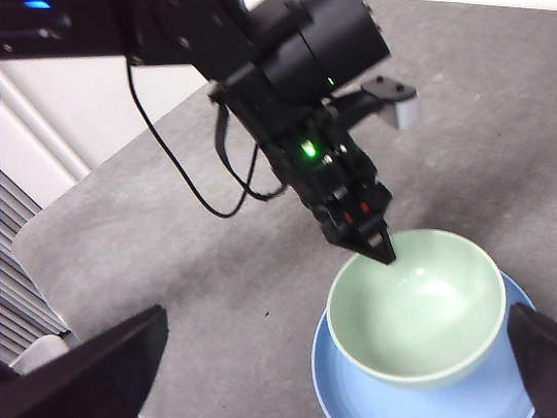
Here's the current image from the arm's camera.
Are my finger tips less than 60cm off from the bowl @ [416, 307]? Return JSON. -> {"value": true}
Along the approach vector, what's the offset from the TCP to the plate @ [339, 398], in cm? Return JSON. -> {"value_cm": 21.1}
